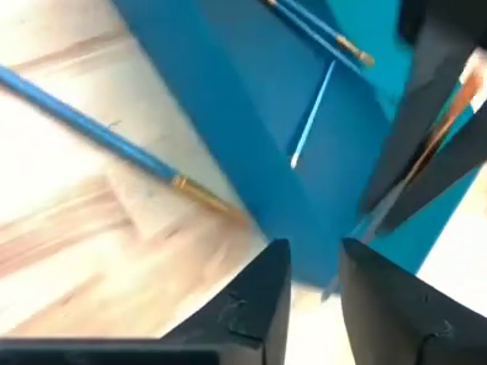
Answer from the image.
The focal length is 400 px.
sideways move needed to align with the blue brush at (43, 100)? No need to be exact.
The left-right offset of the blue brush at (43, 100) with respect to the end effector is 12cm left.
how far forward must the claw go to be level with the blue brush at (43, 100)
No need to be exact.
The blue brush at (43, 100) lies ahead of the gripper tips, along the gripper axis, by 9cm.
